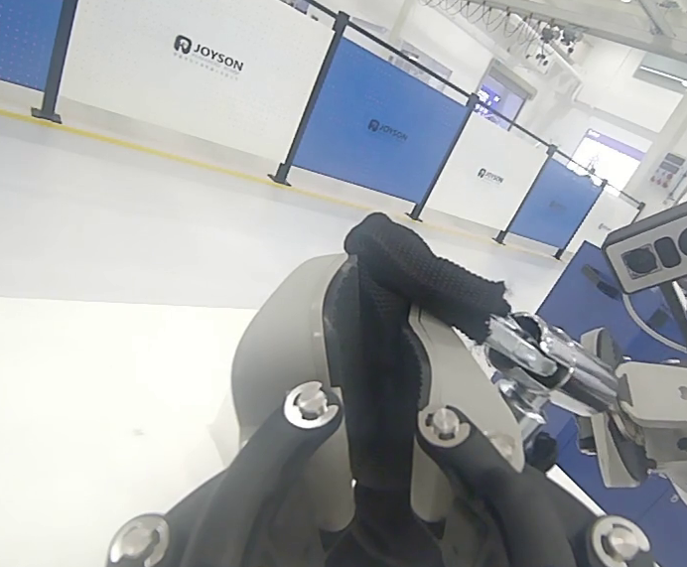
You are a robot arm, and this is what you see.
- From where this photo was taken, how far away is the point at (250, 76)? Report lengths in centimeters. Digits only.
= 325.2
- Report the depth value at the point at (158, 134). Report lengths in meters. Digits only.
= 3.257
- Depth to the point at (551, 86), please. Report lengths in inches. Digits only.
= 247.6
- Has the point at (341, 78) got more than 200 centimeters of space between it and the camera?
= yep
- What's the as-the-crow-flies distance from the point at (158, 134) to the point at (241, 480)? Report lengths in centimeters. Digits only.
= 354.5
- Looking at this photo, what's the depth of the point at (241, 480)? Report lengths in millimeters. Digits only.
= 80
